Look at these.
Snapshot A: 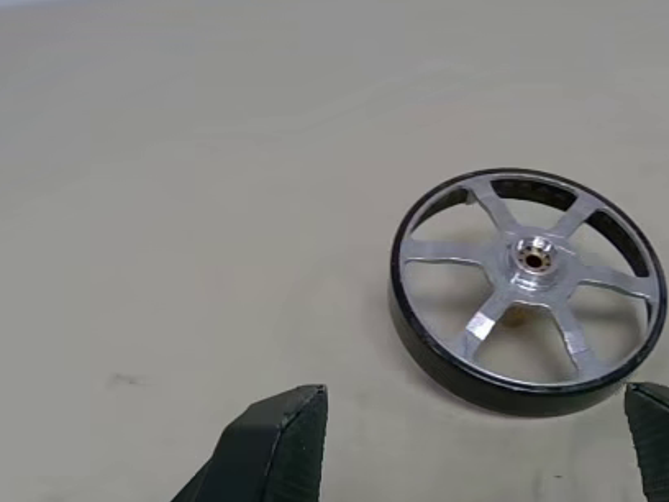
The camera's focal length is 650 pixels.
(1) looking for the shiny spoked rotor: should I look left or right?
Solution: right
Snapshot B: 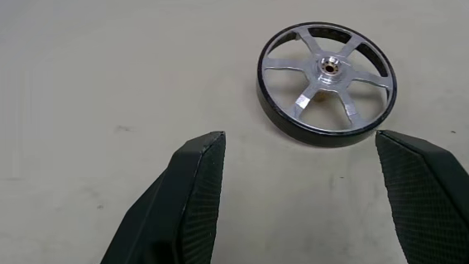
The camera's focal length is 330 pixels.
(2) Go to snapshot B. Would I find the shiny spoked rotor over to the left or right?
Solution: right
